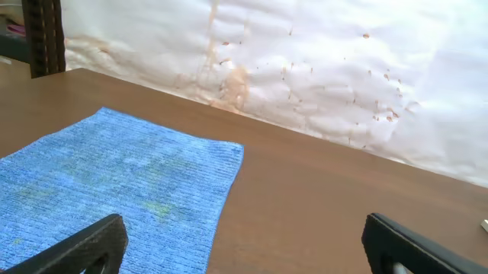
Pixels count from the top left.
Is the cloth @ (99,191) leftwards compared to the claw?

Yes.

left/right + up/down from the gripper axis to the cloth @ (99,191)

189 mm to the left, 126 mm down.

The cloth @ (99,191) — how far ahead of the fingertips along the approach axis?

167 mm.

